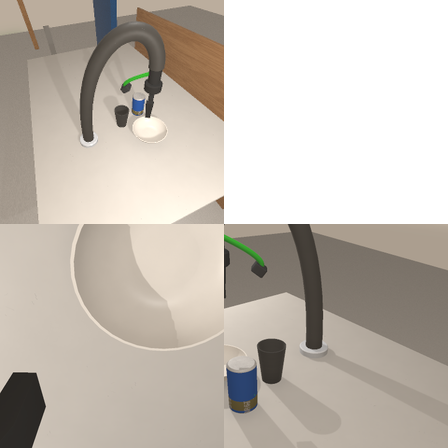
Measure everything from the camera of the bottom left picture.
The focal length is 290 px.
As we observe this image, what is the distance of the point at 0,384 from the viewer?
40.8 centimetres

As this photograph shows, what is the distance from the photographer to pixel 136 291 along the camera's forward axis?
30.3cm

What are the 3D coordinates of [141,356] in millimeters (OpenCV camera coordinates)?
(37, 26, 362)

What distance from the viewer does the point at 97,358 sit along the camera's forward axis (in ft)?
1.211

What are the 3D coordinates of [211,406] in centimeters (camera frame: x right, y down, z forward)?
(14.5, 10.3, 41.0)

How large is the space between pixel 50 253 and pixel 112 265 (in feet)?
0.200

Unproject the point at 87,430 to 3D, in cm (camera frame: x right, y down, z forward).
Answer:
(-3.8, 14.7, 46.0)

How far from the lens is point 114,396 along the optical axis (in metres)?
0.409

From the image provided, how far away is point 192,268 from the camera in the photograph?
28.3 cm

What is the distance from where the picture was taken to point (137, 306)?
1.008 ft

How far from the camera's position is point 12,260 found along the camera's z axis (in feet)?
0.981

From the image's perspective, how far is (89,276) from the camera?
275mm

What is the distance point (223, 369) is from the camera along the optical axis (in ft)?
1.201
